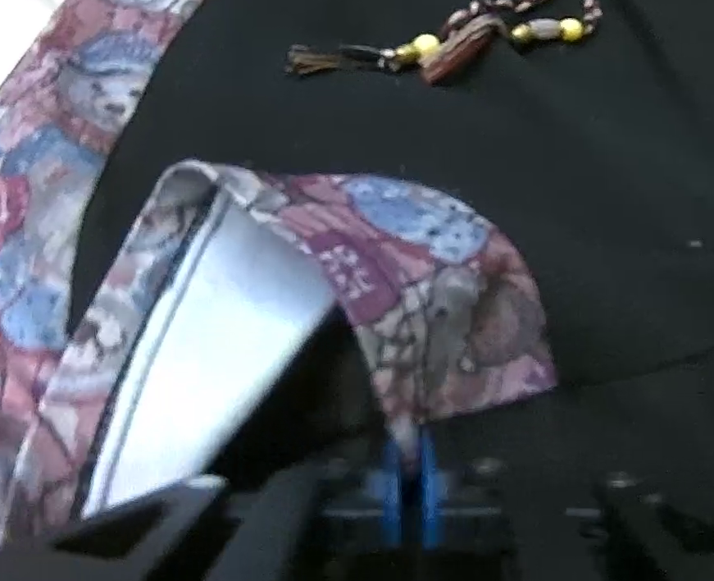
**which one closer to camera, point (10, 409) or point (366, 494)?**
point (366, 494)

**which one closer to camera, point (592, 114) or point (22, 268)?**
point (22, 268)

**Between point (22, 268) and point (128, 116), how far is it, in mm?**
60

**How far does the camera sit from point (340, 98), in mm?**
201

**Depth reading at point (519, 159), in mm?**
202

**How distant is point (519, 159) from point (366, 494), in mm?**
142

